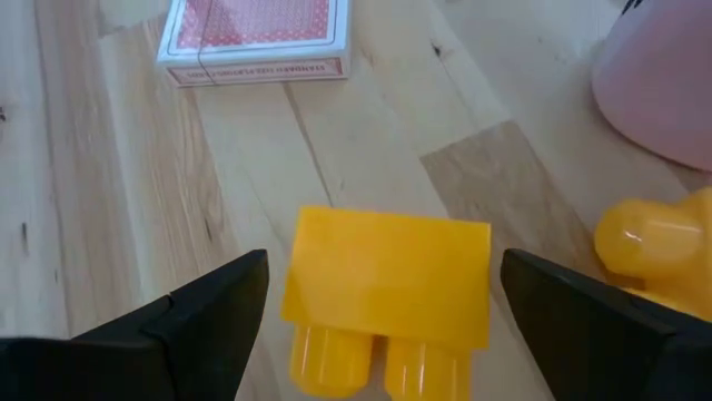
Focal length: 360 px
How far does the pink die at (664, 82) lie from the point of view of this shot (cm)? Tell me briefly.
It's about 11.9 cm away.
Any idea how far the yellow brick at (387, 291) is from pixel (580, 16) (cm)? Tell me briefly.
The distance is about 16.9 cm.
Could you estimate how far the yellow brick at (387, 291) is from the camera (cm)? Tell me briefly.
Somewhere near 11.0 cm.
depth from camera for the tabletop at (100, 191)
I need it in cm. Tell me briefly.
Approximately 17.0 cm.
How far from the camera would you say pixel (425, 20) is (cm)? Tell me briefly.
Approximately 18.5 cm.
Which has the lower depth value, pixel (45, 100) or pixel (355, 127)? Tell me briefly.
pixel (355, 127)
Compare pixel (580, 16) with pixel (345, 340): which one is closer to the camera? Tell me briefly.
That would be pixel (345, 340).
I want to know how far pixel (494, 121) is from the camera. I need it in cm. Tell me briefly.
It's roughly 16.1 cm from the lens.
